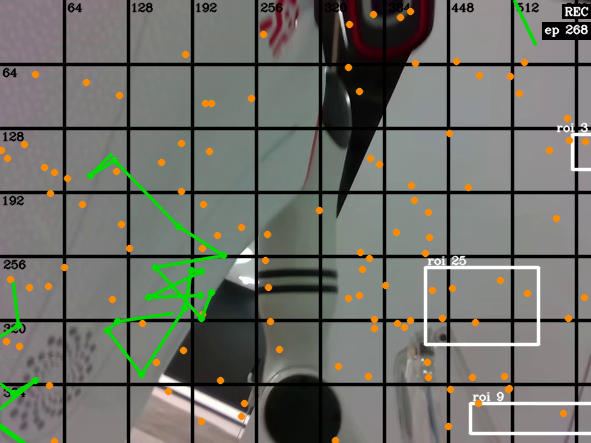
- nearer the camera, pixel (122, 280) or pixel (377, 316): pixel (122, 280)
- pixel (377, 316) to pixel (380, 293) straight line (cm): 3
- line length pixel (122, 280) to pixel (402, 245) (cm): 53
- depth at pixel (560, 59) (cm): 77
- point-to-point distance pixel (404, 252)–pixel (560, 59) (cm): 35
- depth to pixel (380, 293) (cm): 70
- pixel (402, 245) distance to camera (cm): 72
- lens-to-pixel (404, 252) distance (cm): 72
